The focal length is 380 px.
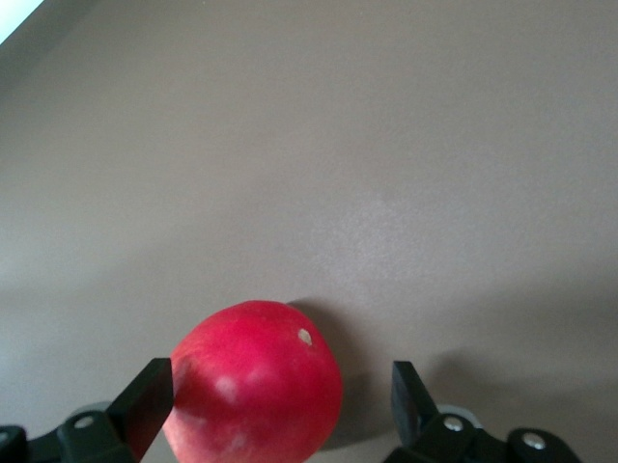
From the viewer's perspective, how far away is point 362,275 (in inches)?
7.56

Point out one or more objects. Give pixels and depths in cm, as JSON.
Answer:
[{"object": "apple", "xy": [256, 381], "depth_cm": 14.2}]

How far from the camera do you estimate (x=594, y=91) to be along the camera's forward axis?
15.5 cm

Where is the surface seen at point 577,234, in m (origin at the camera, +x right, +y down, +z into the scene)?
(0.110, 0.001, 0.153)

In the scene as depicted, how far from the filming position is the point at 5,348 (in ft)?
1.07

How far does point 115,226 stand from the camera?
0.28m

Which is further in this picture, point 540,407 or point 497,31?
point 497,31

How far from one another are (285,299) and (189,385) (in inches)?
2.94

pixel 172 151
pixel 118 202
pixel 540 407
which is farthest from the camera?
pixel 118 202

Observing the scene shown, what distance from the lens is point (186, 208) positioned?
0.816ft

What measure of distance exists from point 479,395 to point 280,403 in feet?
0.29

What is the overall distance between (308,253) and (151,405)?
4.20 inches

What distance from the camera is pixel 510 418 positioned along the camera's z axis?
0.516 feet

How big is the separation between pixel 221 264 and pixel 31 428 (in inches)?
9.09

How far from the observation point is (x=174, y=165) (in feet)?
0.84

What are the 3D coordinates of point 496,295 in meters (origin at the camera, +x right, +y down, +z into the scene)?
(0.082, 0.028, 0.164)

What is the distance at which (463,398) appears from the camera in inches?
6.52

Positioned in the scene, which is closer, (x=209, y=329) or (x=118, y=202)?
(x=209, y=329)
